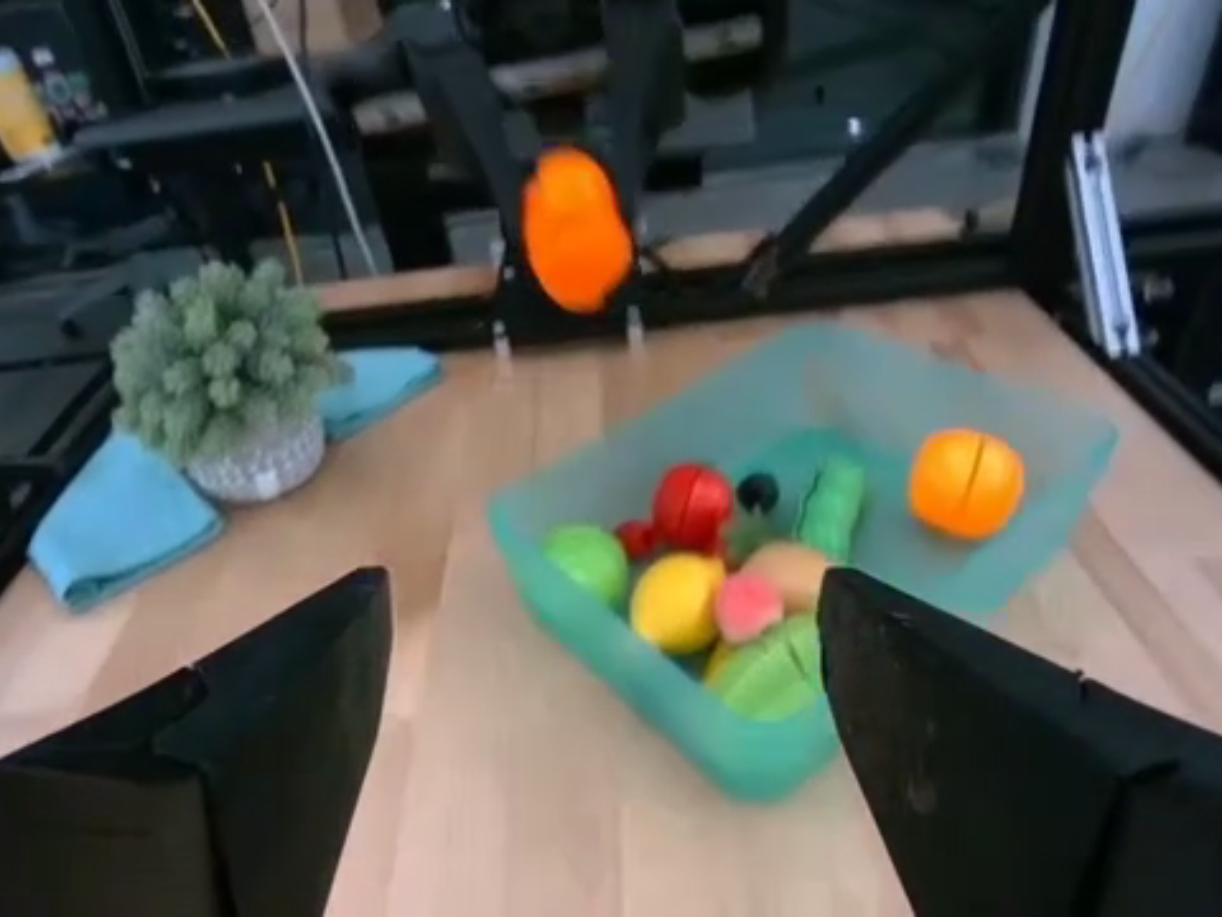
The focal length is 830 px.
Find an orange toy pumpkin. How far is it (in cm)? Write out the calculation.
Location: (968, 462)
Opposite edges: (949, 534), (983, 433)
Size in pixels = √((983 - 949)² + (534 - 433)²) = 107 px
Actual size ≈ 5.3 cm
Depth = focal length × actual size / size in pixels = 830 × 5.3 / 107 = 41.1 cm
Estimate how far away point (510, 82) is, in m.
0.346
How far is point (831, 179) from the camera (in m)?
0.601
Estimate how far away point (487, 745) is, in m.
0.374
